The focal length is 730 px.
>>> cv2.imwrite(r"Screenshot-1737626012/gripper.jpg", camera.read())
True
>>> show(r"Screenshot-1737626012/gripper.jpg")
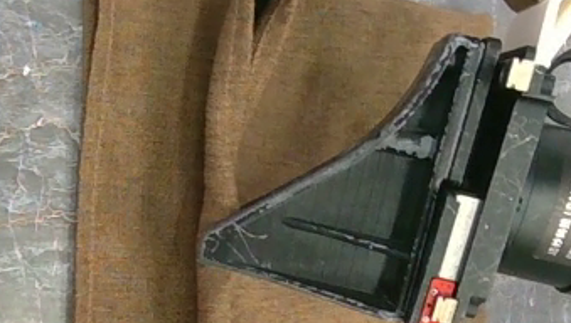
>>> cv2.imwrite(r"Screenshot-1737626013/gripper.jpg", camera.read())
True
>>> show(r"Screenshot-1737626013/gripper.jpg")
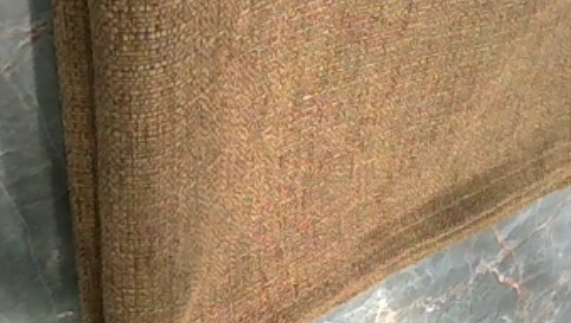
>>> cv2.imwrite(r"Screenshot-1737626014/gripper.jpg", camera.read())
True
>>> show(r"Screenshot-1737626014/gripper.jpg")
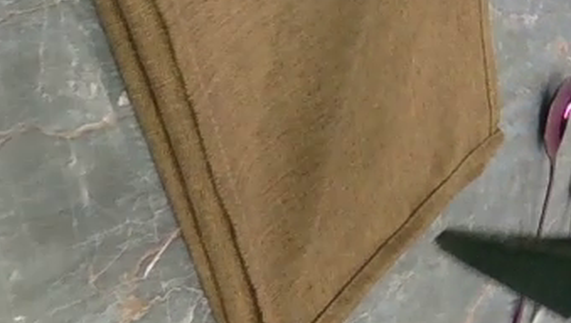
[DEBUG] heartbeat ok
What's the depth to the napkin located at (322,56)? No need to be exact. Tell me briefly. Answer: I'd say 33 cm.
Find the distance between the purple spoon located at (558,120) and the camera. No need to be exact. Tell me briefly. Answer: 54 cm or so.
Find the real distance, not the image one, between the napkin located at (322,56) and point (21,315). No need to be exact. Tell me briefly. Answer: Around 17 cm, point to point.
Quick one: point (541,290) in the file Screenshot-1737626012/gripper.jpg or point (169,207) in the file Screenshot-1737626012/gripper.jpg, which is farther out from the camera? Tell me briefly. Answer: Point (541,290) in the file Screenshot-1737626012/gripper.jpg is more distant.
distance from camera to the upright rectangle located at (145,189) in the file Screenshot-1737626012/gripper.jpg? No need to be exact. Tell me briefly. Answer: The depth is 31 cm.
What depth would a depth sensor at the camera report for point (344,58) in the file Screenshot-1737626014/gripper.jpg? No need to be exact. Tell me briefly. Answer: Estimated at 34 cm.
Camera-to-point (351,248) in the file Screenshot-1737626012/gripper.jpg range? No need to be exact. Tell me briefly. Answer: Maybe 27 cm.
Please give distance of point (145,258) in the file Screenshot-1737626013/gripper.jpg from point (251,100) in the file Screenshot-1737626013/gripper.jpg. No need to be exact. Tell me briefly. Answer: Straight line: 4 cm.
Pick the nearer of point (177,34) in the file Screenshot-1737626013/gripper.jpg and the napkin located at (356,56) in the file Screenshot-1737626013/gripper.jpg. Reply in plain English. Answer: Point (177,34) in the file Screenshot-1737626013/gripper.jpg, by the look of it.
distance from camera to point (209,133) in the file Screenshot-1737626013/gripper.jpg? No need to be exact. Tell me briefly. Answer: 14 cm or so.
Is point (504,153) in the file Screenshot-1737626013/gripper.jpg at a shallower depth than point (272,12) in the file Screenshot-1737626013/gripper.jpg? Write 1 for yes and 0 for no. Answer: 0
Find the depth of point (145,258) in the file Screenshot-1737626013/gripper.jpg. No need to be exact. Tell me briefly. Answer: That's 14 cm.
